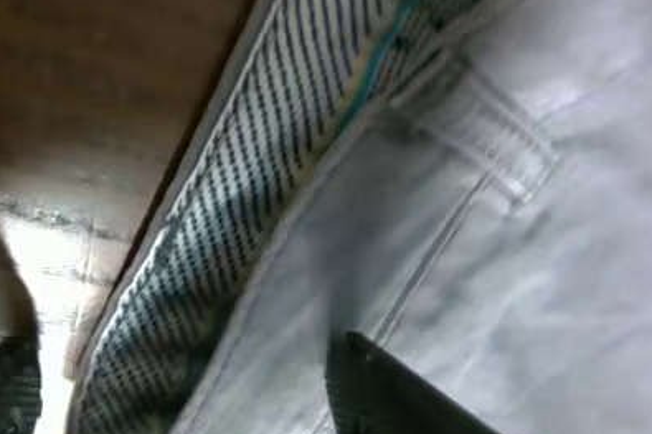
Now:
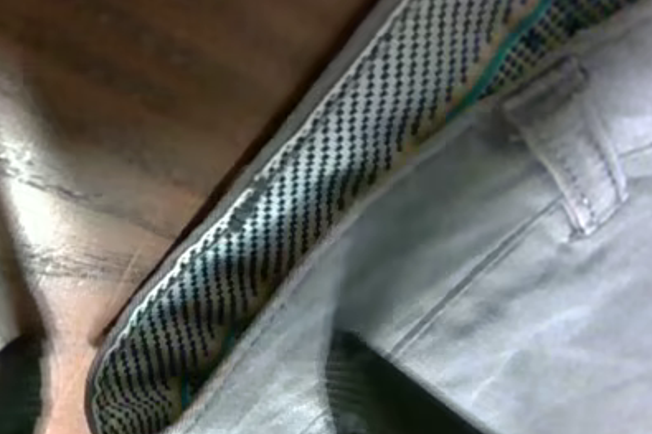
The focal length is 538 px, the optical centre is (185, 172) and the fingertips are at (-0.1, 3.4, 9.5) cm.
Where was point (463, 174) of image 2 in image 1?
[377, 172]
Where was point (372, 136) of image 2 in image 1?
[267, 160]
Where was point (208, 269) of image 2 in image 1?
[150, 306]
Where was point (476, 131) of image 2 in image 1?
[375, 130]
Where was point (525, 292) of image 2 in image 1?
[482, 270]
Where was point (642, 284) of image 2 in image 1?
[601, 239]
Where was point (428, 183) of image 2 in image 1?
[345, 188]
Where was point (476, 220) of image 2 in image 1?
[408, 211]
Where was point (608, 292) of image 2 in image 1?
[566, 254]
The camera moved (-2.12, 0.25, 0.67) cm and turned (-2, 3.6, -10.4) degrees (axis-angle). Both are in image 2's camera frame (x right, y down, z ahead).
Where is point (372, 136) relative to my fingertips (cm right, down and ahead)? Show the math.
In image 1: (267, 160)
Lens distortion: small
Without the rotation = (267, 160) rotated by (2, -3.6, 10.4) degrees = (235, 153)
Parallax in x = 235 - 372 = -137 px
Pixels from centre = 235 - 185 = 50 px
Depth = (focal length · move right - pixels from centre · move ahead) / parallax = (538 · (-2.12) - 50 · 0.67) / (-137) = (-1140.56 - 33.5) / (-137) = -1174.06 / (-137) = 8.6 cm
Right of the camera = (x - centre x) · depth / focal length = (372 - 185) · 8.6 / 538 = 3.0 cm
Down from the camera = (y - centre y) · depth / focal length = (136 - 172) · 8.6 / 538 = -0.6 cm
Offset = (right, down, depth) - fingertips = (3.0, -0.6, 8.6) - (-0.1, 3.4, 9.5) = (3.1, -4.0, -0.9) cm
Between the fingers? no
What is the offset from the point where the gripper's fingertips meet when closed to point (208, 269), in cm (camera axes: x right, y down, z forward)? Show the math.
In image 1: (150, 306)
Lens distortion: small
Without the rotation = (150, 306) rotated by (2, -3.6, 10.4) degrees = (94, 276)
Parallax in x = 94 - 208 = -114 px
Pixels from centre = 94 - 185 = -91 px
Depth = (focal length · move right - pixels from centre · move ahead) / parallax = (538 · (-2.12) - (-91) · 0.67) / (-114) = (-1140.56 - (-60.97)) / (-114) = -1079.59 / (-114) = 9.5 cm
Right of the camera = (x - centre x) · depth / focal length = (208 - 185) · 9.5 / 538 = 0.4 cm
Down from the camera = (y - centre y) · depth / focal length = (269 - 172) · 9.5 / 538 = 1.7 cm
Offset = (right, down, depth) - fingertips = (0.4, 1.7, 9.5) - (-0.1, 3.4, 9.5) = (0.5, -1.7, 0.0) cm
Between the fingers? maybe
